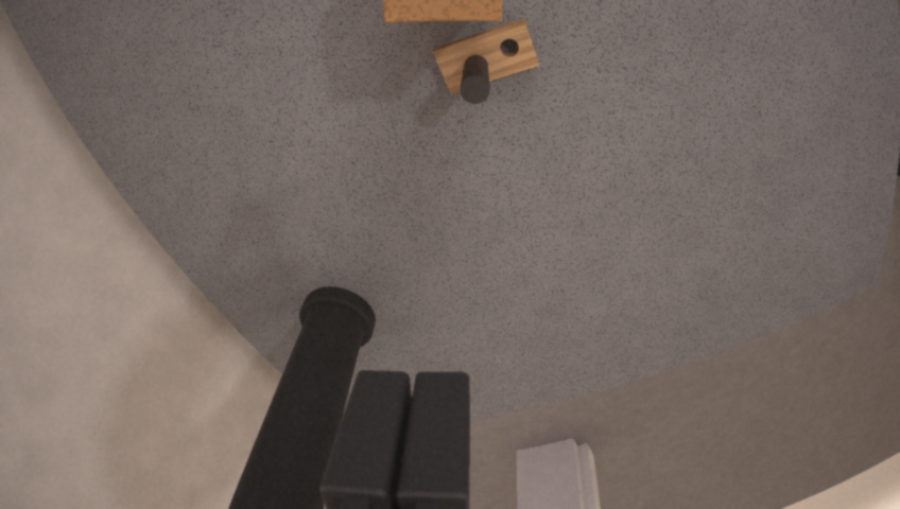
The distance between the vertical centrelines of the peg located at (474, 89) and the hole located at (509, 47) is 30mm.
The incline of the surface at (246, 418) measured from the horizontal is 90°.
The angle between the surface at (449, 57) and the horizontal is 0°.
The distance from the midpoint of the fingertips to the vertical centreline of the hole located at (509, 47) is 35mm.
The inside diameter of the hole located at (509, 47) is 15mm.
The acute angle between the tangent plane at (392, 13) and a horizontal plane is 0°.
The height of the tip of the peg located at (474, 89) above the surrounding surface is 68mm.
